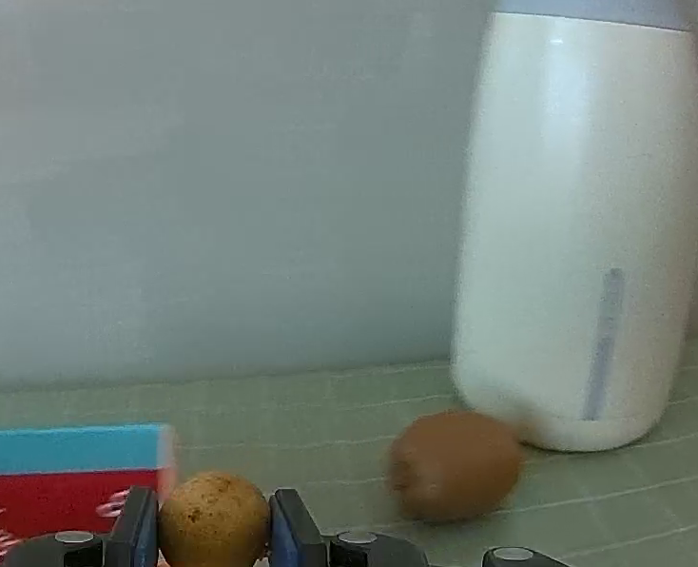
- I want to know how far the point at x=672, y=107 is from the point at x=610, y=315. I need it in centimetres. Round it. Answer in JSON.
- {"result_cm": 10}
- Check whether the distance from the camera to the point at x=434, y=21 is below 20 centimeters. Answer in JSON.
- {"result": false}
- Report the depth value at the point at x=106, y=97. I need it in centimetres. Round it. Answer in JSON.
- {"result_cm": 37}
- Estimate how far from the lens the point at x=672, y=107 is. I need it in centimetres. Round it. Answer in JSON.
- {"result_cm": 30}
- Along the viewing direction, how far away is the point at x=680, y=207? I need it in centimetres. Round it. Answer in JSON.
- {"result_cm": 31}
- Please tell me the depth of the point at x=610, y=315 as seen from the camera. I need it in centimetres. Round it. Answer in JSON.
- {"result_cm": 31}
